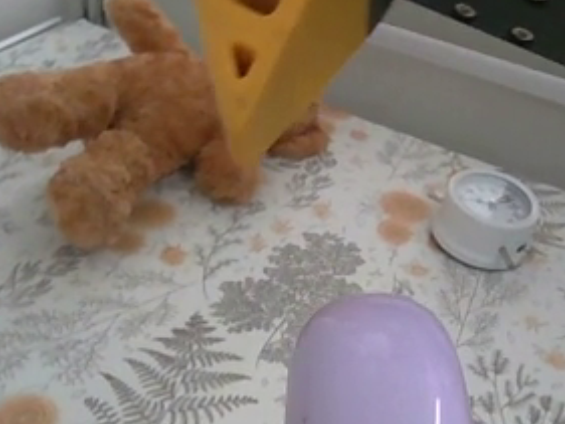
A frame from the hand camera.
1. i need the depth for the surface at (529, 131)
86.4 centimeters.
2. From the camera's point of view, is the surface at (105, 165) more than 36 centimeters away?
Yes.
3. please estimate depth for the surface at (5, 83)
Roughly 59.3 centimeters.
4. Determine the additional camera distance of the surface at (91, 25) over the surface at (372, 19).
The surface at (91, 25) sits 74.4 centimeters further back.
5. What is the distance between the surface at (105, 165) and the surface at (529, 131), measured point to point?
About 48.9 centimeters apart.
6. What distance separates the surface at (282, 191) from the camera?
Depth: 70.3 centimeters.
